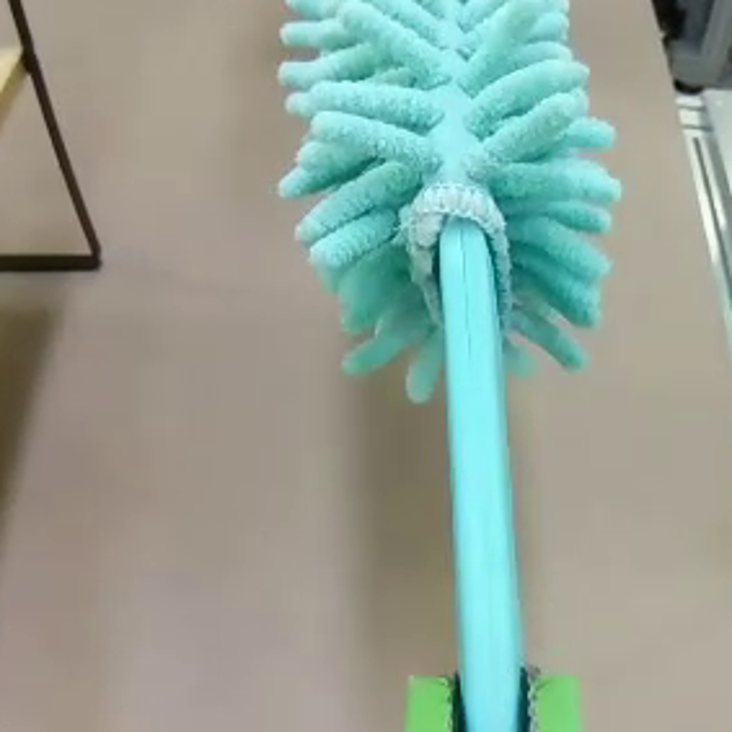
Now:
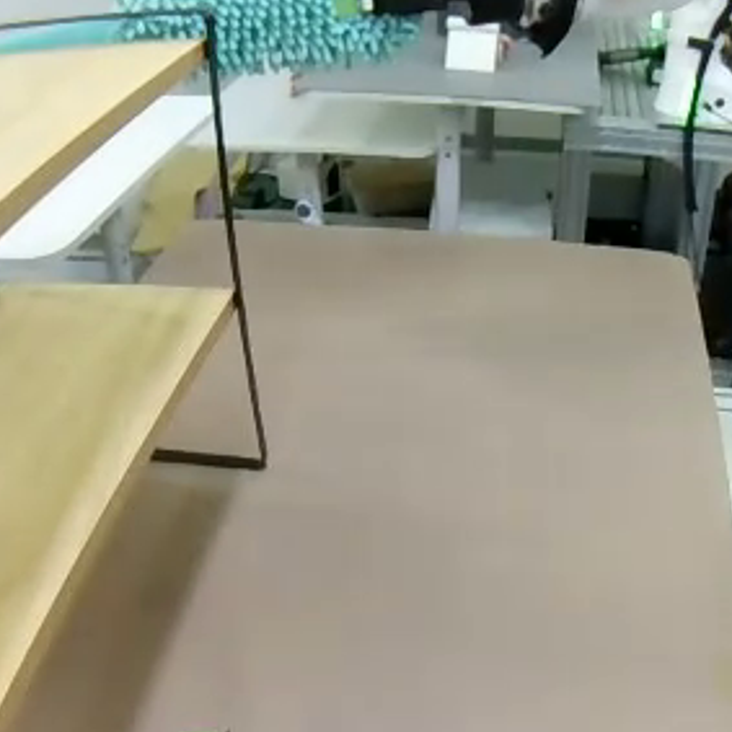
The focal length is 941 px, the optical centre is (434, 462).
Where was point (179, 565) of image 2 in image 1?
[3, 425]
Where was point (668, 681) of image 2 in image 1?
[652, 548]
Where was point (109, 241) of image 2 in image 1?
out of view
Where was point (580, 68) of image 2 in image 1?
out of view
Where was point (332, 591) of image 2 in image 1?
[202, 443]
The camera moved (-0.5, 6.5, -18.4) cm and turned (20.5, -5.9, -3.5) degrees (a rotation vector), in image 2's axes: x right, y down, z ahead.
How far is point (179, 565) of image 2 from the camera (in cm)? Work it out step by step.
Same point in image 1: (3, 425)
Lens distortion: too large to triangulate
Depth ≈ 66.4 cm
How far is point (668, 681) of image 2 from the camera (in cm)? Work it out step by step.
Same point in image 1: (652, 548)
Lens distortion: too large to triangulate
Depth ≈ 58.8 cm
